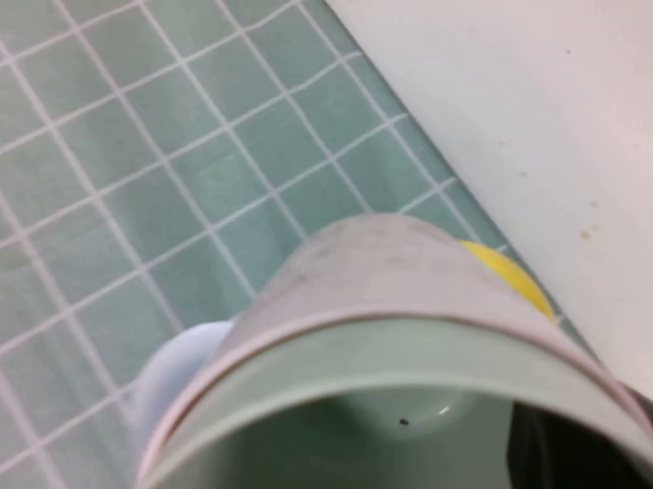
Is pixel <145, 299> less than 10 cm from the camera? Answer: No.
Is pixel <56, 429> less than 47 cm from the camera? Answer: Yes.
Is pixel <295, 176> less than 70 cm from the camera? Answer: Yes.
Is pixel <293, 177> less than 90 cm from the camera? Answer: Yes.
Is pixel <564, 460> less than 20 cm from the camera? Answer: Yes.
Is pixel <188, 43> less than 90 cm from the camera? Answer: Yes.
